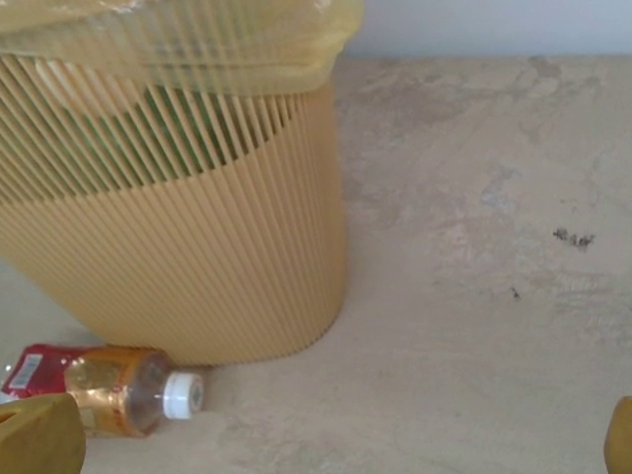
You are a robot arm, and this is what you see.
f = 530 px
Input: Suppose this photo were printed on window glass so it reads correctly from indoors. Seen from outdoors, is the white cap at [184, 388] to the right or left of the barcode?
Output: Left
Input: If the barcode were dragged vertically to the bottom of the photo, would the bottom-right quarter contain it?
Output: No
